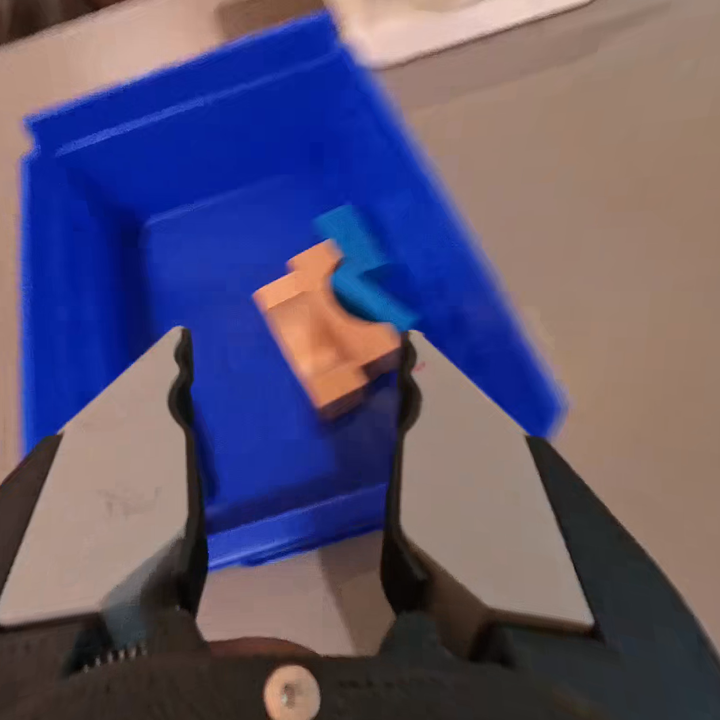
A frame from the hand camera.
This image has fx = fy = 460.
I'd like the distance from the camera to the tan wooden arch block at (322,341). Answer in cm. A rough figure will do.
29
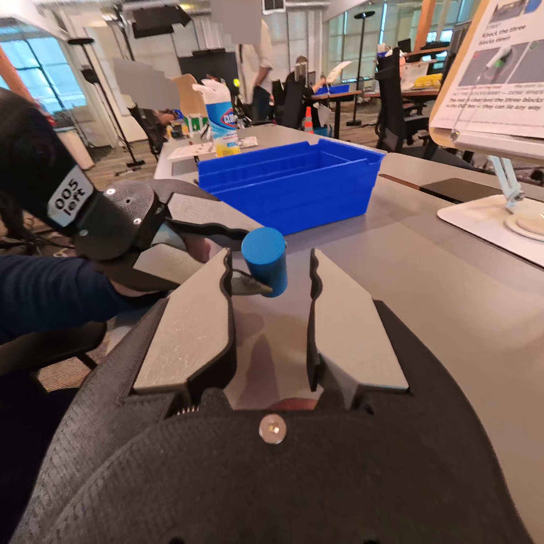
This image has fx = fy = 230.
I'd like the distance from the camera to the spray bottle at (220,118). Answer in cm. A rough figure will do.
71
